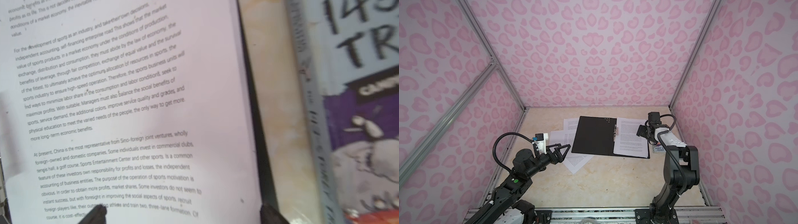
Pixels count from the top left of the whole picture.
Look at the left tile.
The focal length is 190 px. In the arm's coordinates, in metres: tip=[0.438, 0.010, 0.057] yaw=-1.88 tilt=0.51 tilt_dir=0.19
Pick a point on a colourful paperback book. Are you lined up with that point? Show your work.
Colourful paperback book: at (382, 112)
Spot straight below the gripper: (194, 181)
Offset right in the picture ≈ 0.094 m
Offset up in the picture ≈ 0.047 m
Picture right, in the arm's axes = (cos(yaw), sin(yaw)) = (cos(-1.88), sin(-1.88)) = (-0.304, -0.953)
Picture up, in the arm's axes = (-sin(yaw), cos(yaw)) = (0.953, -0.304)
Move = offset right · picture right + offset up · picture up = 0.094 · (-0.304, -0.953) + 0.047 · (0.953, -0.304) = (0.016, -0.104) m
New position = tip + move = (0.438, 0.010) + (0.016, -0.104) = (0.454, -0.094) m
Distance to move = √(0.016² + (-0.104)²) = 0.105 m
Lined up (within 0.02 m)? 0.105 ≥ 0.02, so no
